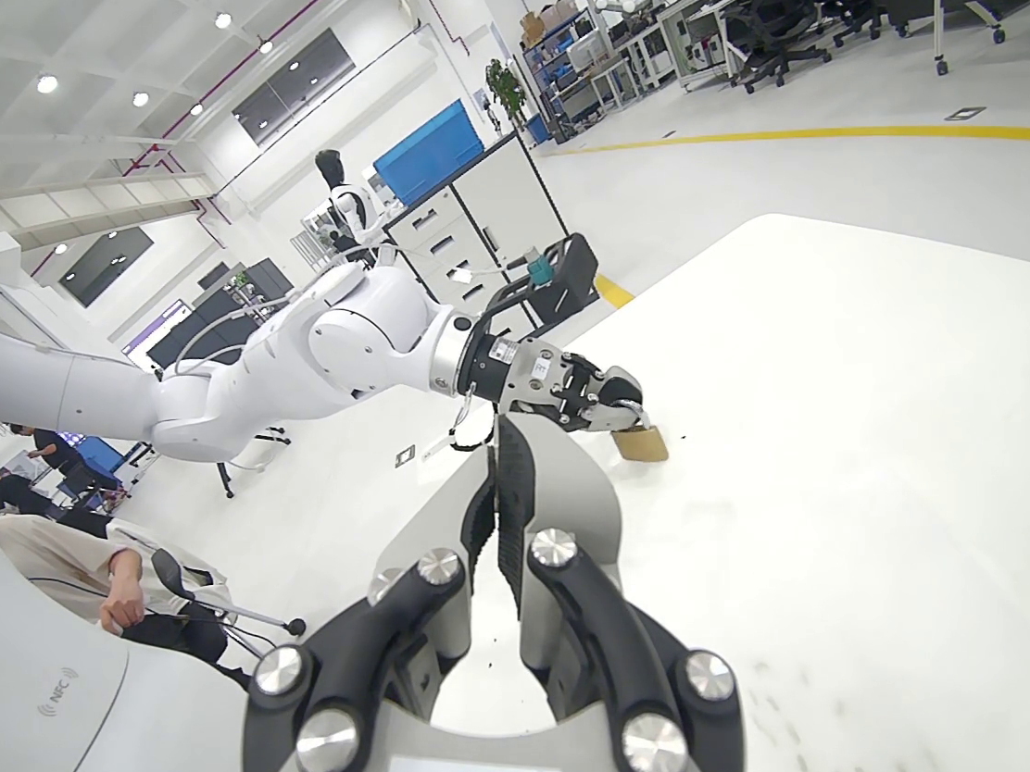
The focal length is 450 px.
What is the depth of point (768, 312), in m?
0.442
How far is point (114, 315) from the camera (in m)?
5.321
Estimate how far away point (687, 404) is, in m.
0.423
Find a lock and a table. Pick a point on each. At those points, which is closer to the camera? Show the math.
Lock: pixel (643, 444), depth ≈ 39.6 cm
Table: pixel (853, 368), depth ≈ 34.2 cm
Comparison: 34.2 < 39.6
Closer: table
